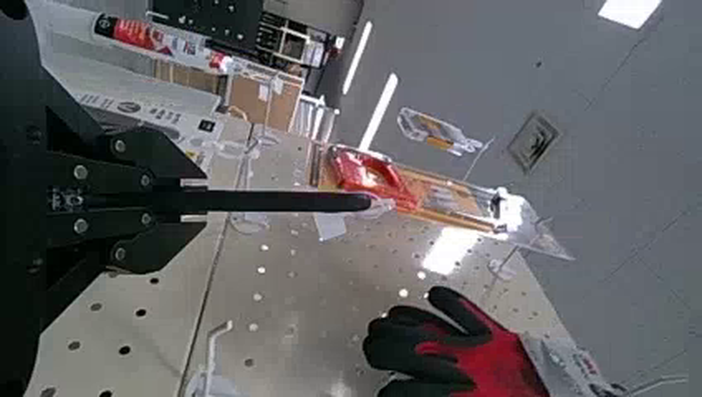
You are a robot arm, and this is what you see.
Looking at pixel (225,154) and pixel (373,23), the one further back is pixel (373,23).
Comparing pixel (664,20) with pixel (318,167), the nearer to the camera is pixel (318,167).
Pixel (375,348) has a depth from the camera of 0.21 metres.
